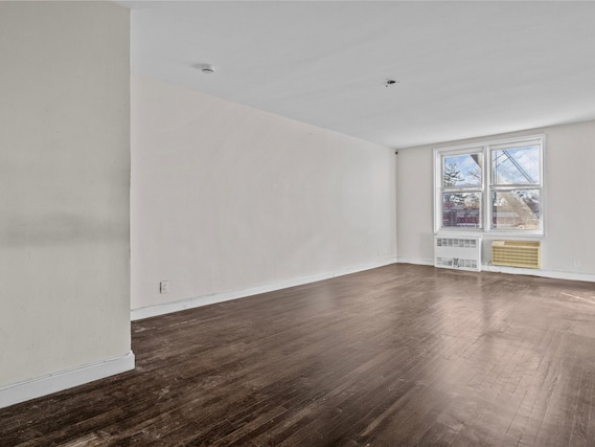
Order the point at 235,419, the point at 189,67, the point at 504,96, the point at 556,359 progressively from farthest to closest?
the point at 504,96, the point at 189,67, the point at 556,359, the point at 235,419

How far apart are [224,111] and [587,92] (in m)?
4.46

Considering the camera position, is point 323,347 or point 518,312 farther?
point 518,312

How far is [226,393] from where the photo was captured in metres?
2.29

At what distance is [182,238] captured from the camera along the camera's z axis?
4252mm

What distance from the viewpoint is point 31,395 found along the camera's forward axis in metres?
2.24

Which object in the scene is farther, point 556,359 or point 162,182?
point 162,182

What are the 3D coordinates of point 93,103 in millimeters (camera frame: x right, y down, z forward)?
(-1425, -841, 2544)

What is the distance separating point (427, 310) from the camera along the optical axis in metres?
4.17

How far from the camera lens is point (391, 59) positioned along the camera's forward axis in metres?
3.40

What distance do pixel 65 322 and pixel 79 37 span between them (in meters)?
1.93

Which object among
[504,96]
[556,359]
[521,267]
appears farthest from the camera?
[521,267]

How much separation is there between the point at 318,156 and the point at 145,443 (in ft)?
16.6

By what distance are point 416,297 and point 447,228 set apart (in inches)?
132

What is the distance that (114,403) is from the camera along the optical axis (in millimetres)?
2166

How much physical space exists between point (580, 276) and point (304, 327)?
203 inches

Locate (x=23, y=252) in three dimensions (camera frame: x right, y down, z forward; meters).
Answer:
(-1.69, 0.18, 2.25)

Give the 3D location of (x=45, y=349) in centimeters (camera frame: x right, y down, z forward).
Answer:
(-160, 80, 232)

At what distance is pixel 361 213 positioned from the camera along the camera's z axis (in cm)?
718

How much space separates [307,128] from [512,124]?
132 inches

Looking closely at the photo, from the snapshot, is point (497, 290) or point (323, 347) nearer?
point (323, 347)

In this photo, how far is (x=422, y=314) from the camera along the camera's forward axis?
13.1 feet

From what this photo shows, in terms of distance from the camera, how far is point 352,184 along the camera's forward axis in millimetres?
6978
